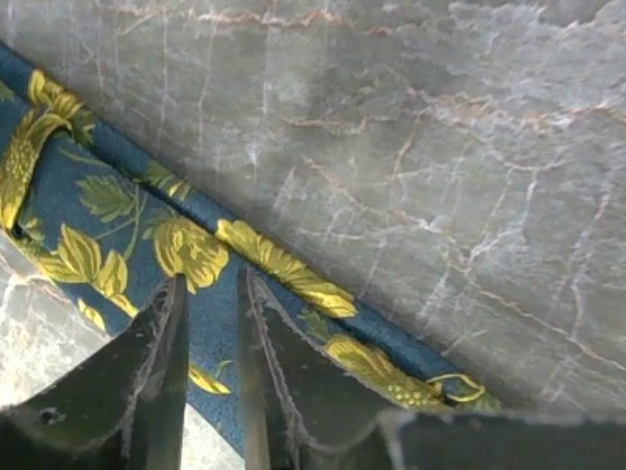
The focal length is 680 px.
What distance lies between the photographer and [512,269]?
6.54 inches

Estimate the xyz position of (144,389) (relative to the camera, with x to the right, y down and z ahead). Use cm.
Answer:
(-2.1, 2.0, 8.4)

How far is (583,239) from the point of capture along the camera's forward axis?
160 mm

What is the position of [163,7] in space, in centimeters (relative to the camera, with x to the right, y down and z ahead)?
(-4.3, -6.6, 18.9)

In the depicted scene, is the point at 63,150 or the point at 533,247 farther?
the point at 63,150

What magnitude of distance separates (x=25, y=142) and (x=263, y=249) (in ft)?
0.267

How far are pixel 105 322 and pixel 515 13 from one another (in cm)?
14.1

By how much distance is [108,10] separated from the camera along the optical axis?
0.196m

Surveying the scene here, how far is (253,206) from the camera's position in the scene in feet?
0.618

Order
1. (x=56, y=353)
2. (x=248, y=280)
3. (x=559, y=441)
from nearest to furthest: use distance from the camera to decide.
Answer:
(x=559, y=441)
(x=248, y=280)
(x=56, y=353)

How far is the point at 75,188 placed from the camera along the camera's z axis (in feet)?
0.634

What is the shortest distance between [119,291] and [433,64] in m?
0.106

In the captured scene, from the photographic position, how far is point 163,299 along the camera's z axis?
4.93 inches

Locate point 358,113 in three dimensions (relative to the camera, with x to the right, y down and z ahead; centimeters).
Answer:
(1.1, -3.1, 17.4)

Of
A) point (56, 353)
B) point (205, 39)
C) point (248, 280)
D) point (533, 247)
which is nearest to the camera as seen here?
point (248, 280)

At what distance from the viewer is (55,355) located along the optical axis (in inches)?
8.84

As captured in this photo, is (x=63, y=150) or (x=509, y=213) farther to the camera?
(x=63, y=150)

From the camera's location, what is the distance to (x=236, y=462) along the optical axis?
0.667 ft

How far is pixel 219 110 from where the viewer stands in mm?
187

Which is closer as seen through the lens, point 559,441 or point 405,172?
point 559,441

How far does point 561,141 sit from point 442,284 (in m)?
0.043

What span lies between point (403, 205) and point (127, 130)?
87 millimetres

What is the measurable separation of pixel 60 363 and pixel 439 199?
0.458ft
